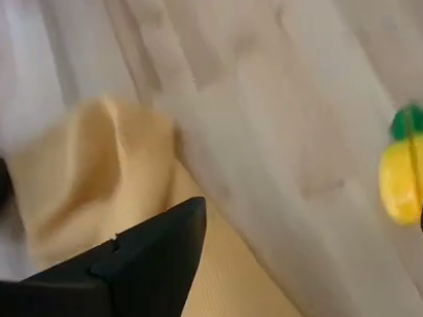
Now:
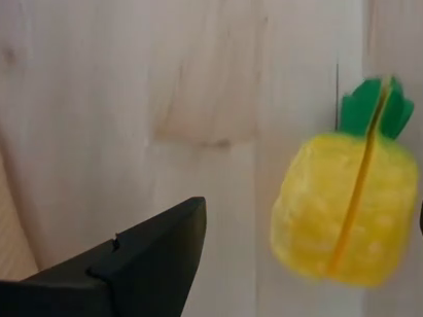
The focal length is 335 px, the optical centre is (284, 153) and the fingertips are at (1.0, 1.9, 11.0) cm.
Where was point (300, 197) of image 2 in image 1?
[389, 181]
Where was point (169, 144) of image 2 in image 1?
[314, 197]
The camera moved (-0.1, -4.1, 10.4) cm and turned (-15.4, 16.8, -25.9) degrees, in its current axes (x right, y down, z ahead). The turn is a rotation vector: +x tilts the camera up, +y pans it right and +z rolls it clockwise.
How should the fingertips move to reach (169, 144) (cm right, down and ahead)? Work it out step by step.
Match in image 1: (314, 197)
Lens distortion: small
Corrected for the turn = (314, 197) rotated by (15.4, -16.8, 25.9) degrees = (215, 95)
Disparity in y = 95 - 144 = -49 px
Pixels from centre = 95 - 153 = -58 px
Depth = (focal length · move down - pixels from centre · move ahead) / disparity = (335 · (-4.1) - (-58) · 10.4) / (-49) = (-1373.5 - (-603.2)) / (-49) = -770.3 / (-49) = 15.7 cm
Right of the camera = (x - centre x) · depth / focal length = (169 - 284) · 15.7 / 335 = -5.4 cm
Down from the camera = (y - centre y) · depth / focal length = (144 - 153) · 15.7 / 335 = -0.4 cm
From the fingertips = (right, down, depth) - fingertips = (-5.4, -0.4, 15.7) - (1.0, 1.9, 11.0) = (-6.4, -2.3, 4.7) cm
Between the fingers? no
